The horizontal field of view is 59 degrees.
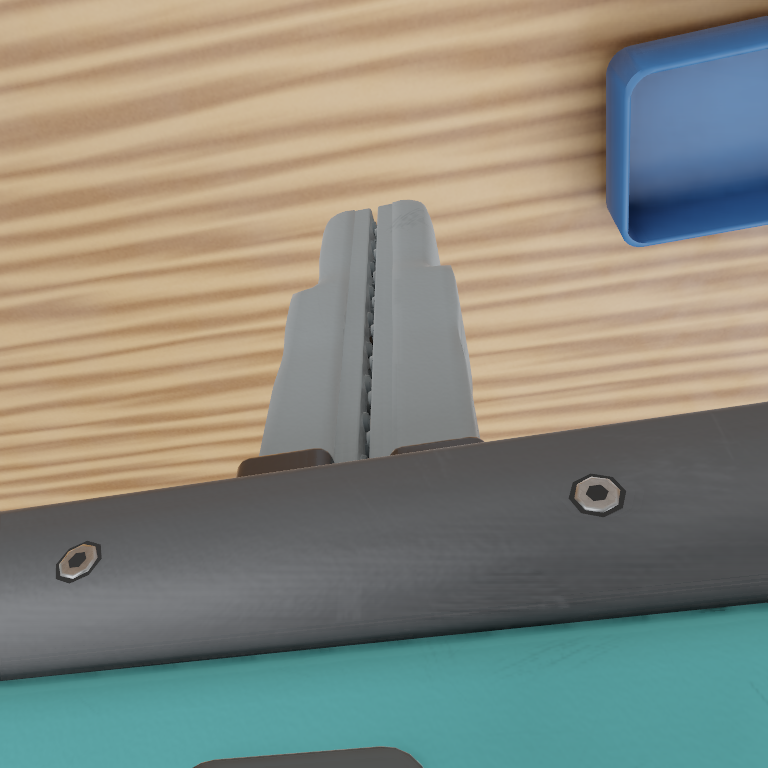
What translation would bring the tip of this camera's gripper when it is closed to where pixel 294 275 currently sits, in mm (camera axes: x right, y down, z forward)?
(-48, -28, 214)

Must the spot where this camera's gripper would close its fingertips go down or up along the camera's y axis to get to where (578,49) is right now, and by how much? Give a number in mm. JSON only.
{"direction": "up", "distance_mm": 113}

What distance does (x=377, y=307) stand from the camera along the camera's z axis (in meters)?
0.11

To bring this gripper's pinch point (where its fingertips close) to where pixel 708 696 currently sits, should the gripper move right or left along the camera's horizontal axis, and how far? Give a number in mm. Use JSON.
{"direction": "right", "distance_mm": 22}

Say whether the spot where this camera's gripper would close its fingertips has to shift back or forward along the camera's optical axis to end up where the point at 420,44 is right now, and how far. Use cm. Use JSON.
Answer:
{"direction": "forward", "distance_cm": 13.8}

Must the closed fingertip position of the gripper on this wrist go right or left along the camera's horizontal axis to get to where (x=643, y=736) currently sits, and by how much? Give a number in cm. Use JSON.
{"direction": "right", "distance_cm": 1.7}

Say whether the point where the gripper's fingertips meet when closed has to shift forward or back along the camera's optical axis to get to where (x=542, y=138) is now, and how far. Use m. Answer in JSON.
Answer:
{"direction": "forward", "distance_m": 0.164}

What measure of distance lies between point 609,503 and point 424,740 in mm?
25

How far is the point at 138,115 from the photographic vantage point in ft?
1.01

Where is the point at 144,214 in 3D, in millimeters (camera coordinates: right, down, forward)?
(-121, -86, 341)

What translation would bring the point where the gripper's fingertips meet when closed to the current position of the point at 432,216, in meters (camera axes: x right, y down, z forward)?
(0.025, -0.054, 0.190)

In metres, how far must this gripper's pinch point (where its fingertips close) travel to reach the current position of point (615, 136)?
0.19

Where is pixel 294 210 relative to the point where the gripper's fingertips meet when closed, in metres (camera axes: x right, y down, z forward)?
(-0.045, -0.057, 0.189)

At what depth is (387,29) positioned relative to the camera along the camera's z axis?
28.4 centimetres

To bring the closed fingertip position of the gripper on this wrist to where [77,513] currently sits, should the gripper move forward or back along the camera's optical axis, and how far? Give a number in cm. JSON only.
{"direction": "back", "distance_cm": 7.7}

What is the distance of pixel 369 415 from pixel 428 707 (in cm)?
5.3

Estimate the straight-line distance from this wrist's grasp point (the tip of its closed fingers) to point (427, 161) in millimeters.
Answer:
189

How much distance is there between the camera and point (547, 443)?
6.5 centimetres

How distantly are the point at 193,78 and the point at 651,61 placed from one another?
0.19 metres

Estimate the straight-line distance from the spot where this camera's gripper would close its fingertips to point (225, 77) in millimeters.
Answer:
194
